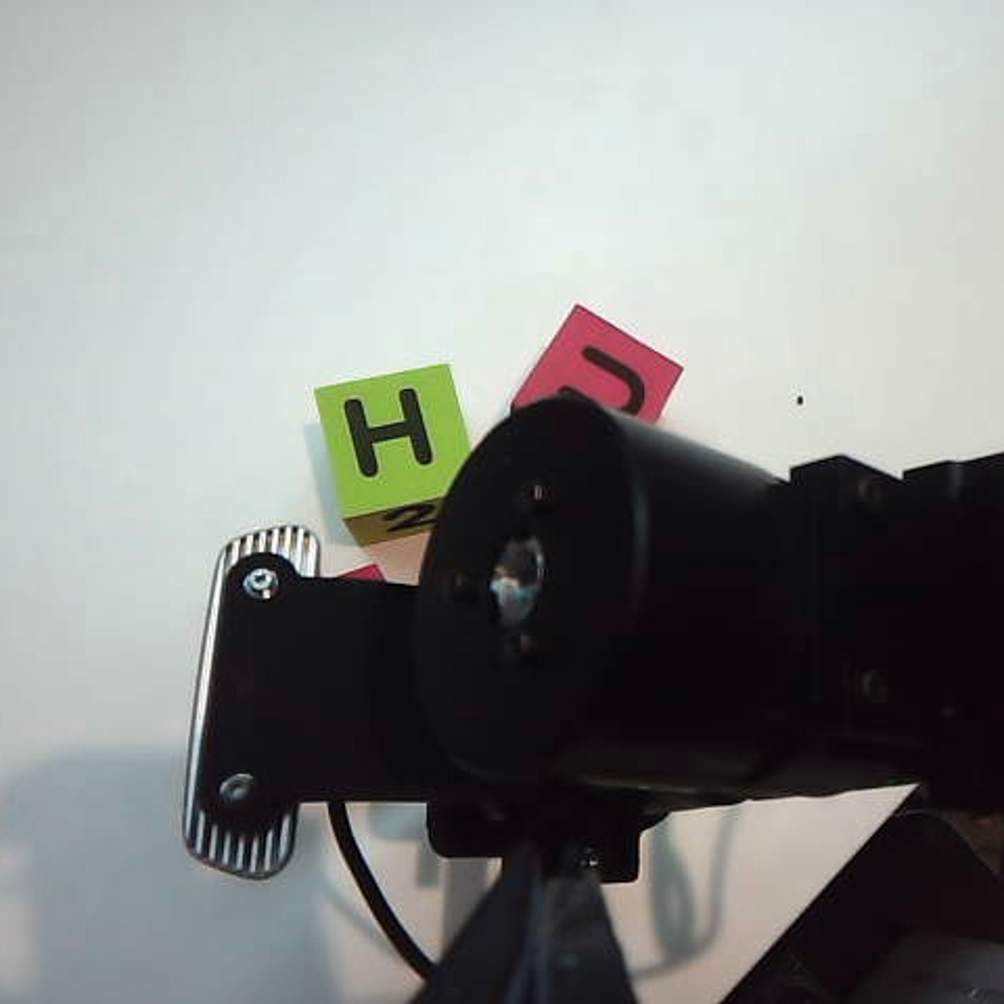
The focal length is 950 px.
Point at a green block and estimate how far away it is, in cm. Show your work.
Pixel: (396, 438)
Edges: (333, 468), (468, 436)
Span in pixels = √((468 - 333)² + (468 - 436)²) = 139 px
Actual span ≈ 5.0 cm
Depth = focal length · actual span / span in pixels = 950 · 5.0 / 139 = 34.2 cm
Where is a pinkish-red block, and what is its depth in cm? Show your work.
Pixel: (595, 360)
Edges: (545, 355), (653, 419)
Span in pixels = √((653 - 545)² + (419 - 355)²) = 126 px
Actual span ≈ 5.3 cm
Depth = focal length · actual span / span in pixels = 950 · 5.3 / 126 = 40.0 cm
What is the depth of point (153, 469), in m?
0.385
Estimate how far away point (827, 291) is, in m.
0.455
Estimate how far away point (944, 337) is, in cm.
45.8
